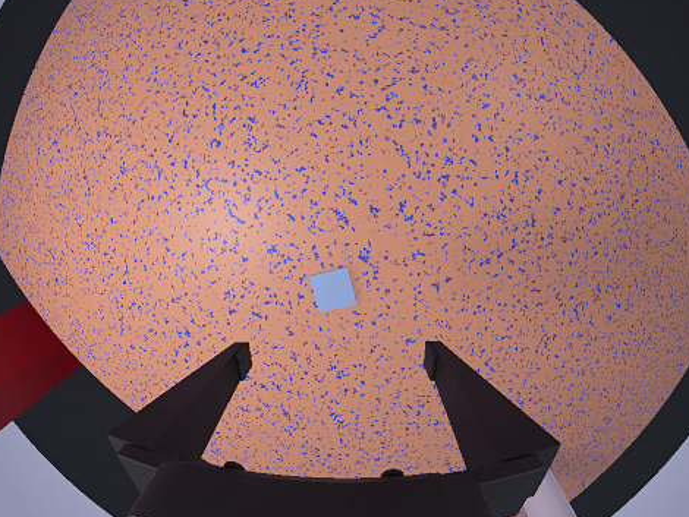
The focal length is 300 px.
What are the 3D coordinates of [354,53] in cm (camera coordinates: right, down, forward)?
(0.9, -23.3, 28.7)

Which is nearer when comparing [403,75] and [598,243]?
[403,75]

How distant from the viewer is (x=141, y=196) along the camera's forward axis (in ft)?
1.099

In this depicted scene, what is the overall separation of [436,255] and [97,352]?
58.4 centimetres

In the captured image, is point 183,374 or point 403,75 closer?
point 403,75

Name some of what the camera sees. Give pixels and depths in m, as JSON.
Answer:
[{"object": "tile", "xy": [333, 289], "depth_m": 0.341}]

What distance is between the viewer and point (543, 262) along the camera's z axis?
32.5 centimetres

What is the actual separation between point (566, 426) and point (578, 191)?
0.418 metres

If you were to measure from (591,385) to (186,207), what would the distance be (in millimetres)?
683

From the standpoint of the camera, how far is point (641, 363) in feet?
1.146

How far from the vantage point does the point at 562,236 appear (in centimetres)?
31.6

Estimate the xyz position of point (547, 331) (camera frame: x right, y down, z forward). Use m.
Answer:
(0.282, 0.102, 0.344)

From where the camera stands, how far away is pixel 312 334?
1.180 feet

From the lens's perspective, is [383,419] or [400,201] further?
[383,419]

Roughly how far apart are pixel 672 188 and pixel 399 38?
0.512m

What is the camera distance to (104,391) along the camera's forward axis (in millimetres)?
1339

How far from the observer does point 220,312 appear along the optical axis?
0.361m

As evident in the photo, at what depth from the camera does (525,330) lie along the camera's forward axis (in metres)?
0.345
